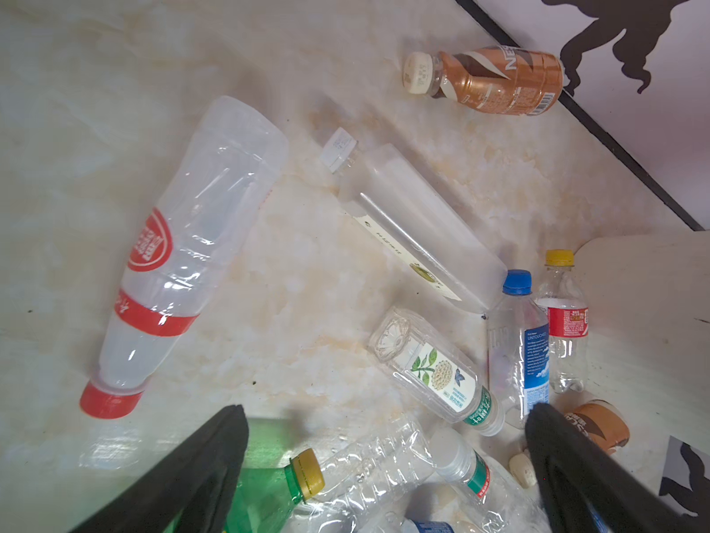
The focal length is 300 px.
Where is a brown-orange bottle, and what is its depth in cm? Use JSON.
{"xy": [505, 80], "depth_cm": 28.7}
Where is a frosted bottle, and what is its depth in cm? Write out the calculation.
Location: (200, 220)
Edges: (93, 415), (259, 113)
Size in the image = sqrt((259 - 93)**2 + (415 - 113)**2) = 345 px
Physical size ~ 20.2 cm
Depth = focal length * physical size / size in the image = 300 * 20.2 / 345 = 17.6 cm
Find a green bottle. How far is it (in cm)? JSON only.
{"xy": [271, 491], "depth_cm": 23.1}
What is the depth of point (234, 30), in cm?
23.1
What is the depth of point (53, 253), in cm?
19.2
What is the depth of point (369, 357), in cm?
29.5
